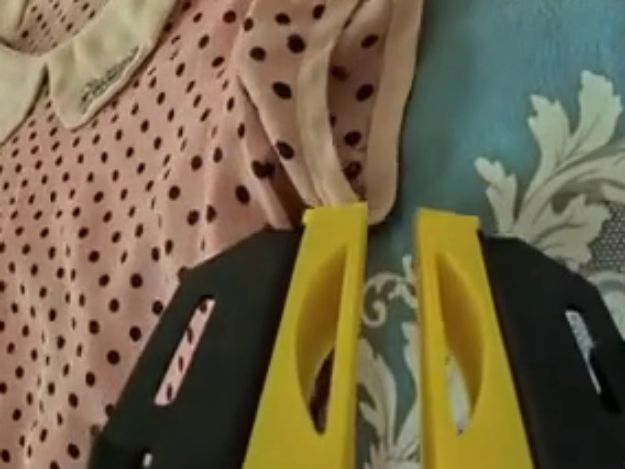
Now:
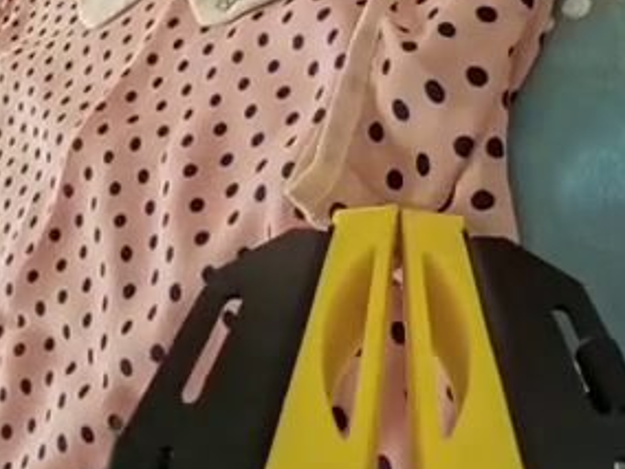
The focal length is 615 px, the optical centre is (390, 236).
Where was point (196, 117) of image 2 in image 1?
[79, 194]
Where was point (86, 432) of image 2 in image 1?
[54, 467]
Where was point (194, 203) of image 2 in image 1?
[92, 256]
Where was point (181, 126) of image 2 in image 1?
[70, 204]
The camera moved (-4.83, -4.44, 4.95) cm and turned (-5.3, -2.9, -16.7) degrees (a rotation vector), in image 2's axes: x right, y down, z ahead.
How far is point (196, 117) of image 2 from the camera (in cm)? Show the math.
Same point in image 1: (79, 194)
Lens distortion: too large to triangulate
Depth by eye ~ 28.8 cm
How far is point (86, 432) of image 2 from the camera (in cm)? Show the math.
Same point in image 1: (54, 467)
Lens distortion: too large to triangulate
Depth by eye ~ 23.9 cm
